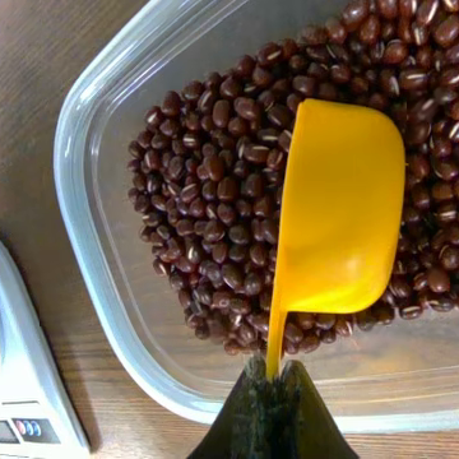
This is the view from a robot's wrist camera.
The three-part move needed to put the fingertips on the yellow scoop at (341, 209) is 1.4 centimetres right, 3.4 centimetres up and 2.1 centimetres forward.
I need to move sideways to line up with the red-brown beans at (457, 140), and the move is 4.7 centimetres right.
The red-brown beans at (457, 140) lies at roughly 11.1 centimetres from the camera.
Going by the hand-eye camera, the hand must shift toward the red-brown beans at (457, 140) up.
